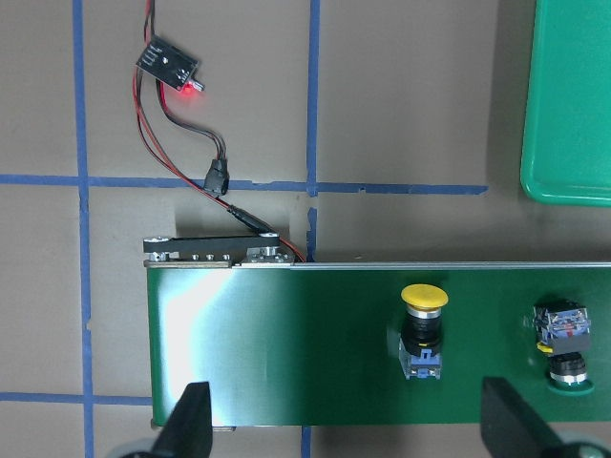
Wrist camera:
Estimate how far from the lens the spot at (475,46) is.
approx. 0.454 m

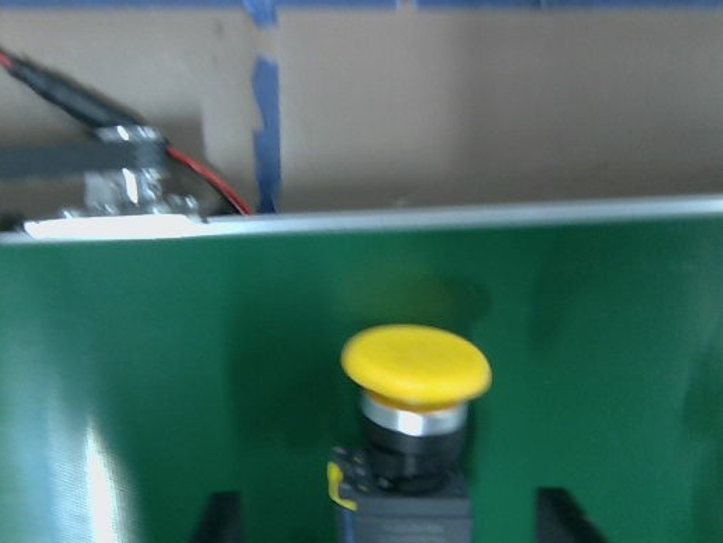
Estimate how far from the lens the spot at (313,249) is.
approx. 0.180 m

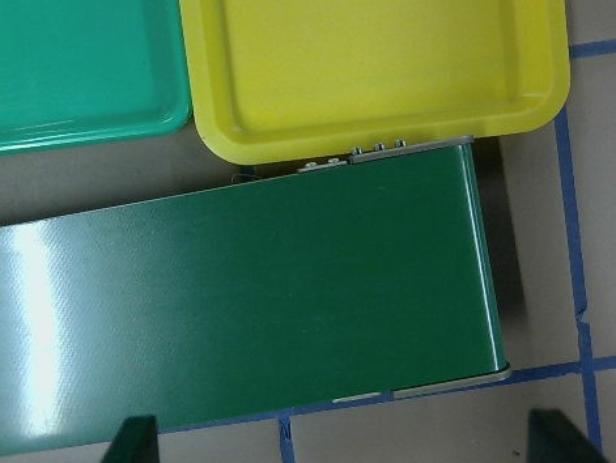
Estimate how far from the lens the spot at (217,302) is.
approx. 0.397 m

